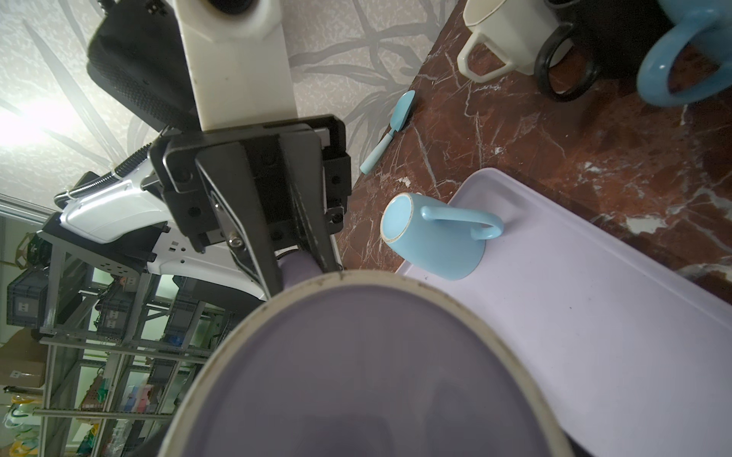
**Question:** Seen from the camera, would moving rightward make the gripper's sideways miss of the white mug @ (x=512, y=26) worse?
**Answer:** No.

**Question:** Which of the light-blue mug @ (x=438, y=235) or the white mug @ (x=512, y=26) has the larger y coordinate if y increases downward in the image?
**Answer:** The light-blue mug.

